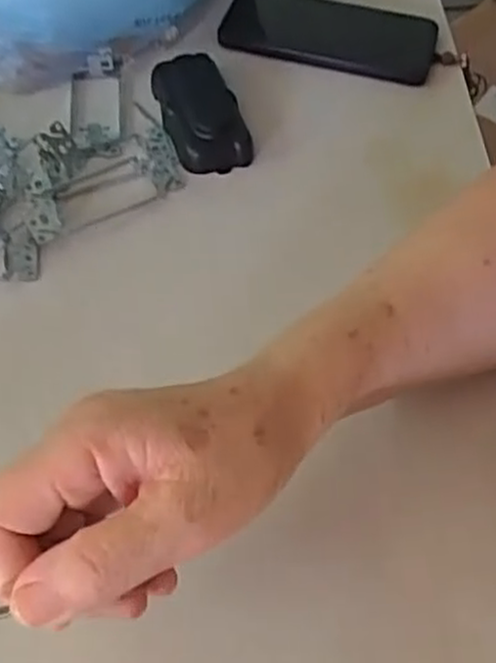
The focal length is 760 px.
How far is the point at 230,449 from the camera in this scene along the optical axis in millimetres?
277

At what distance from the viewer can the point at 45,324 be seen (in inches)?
18.28

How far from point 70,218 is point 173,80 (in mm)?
132

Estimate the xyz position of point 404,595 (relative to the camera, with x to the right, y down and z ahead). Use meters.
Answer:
(0.074, 0.125, 0.359)

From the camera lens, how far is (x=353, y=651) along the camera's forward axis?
1.156ft

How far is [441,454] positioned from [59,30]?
399 millimetres

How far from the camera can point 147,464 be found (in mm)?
272

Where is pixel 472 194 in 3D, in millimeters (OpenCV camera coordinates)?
(121, -74, 408)

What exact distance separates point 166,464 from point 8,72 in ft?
1.307

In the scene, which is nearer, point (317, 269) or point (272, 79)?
point (317, 269)

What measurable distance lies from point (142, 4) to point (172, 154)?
12.1cm

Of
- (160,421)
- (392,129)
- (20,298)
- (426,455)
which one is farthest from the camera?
(392,129)

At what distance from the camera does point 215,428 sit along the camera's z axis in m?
0.280

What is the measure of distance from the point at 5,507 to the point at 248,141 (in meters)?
0.342

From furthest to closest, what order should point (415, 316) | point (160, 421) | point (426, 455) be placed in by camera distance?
point (426, 455) > point (415, 316) > point (160, 421)

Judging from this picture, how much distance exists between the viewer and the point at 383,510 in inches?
14.67

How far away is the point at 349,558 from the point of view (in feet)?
1.196

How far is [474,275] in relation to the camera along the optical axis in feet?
1.225

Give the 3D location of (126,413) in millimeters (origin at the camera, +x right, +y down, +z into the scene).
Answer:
(-44, 30, 275)

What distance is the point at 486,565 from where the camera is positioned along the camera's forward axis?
1.208 ft

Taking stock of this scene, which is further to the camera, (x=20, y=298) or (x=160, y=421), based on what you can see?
(x=20, y=298)

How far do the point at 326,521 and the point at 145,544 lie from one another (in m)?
0.133
